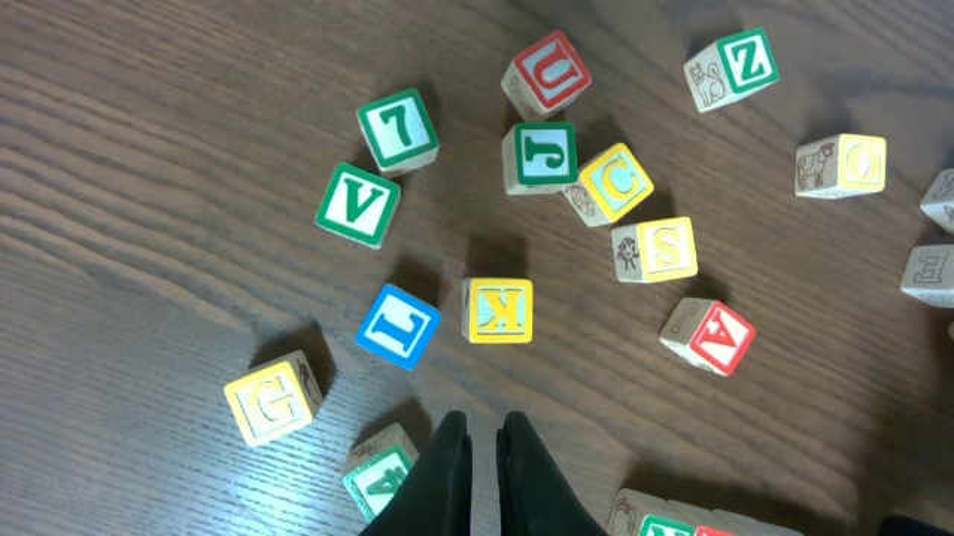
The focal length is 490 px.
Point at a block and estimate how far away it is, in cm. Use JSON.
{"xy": [273, 396], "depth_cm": 21.1}
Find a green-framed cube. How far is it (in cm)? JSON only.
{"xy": [538, 148], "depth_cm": 23.1}
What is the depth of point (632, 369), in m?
0.270
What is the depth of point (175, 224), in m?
0.233
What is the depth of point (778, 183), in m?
0.285
